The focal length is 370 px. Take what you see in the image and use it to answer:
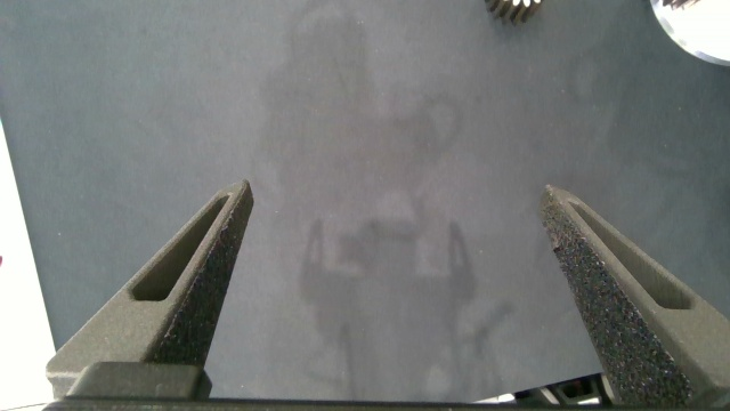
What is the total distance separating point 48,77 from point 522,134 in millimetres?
380

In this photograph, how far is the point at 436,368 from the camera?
0.936 feet

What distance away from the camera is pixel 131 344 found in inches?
2.60

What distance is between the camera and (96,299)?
0.29 metres

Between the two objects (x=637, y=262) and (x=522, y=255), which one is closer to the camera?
(x=637, y=262)

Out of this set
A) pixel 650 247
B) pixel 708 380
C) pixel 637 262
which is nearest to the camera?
pixel 708 380

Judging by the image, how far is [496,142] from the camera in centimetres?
28.7

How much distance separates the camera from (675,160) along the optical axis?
0.930 feet

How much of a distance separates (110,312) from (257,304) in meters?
0.23

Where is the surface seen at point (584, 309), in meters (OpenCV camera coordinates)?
(0.059, 0.028, 0.099)

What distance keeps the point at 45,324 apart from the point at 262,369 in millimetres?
177

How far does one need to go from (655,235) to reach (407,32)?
0.815ft

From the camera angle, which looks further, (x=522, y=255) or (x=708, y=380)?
(x=522, y=255)

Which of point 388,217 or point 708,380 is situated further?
point 388,217

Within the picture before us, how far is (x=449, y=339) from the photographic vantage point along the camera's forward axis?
285 millimetres

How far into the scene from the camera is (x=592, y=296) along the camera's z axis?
0.09 meters

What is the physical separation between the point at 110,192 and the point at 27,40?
0.14 metres

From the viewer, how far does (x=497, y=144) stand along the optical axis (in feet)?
0.94

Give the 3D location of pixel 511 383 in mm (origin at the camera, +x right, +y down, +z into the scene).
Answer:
(113, 137, 283)

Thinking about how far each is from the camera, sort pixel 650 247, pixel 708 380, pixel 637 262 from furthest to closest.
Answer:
pixel 650 247
pixel 637 262
pixel 708 380

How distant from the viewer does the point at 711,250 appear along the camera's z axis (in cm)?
28.2

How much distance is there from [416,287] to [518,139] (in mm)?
139

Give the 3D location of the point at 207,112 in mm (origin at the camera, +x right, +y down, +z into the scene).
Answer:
(-125, -73, 292)
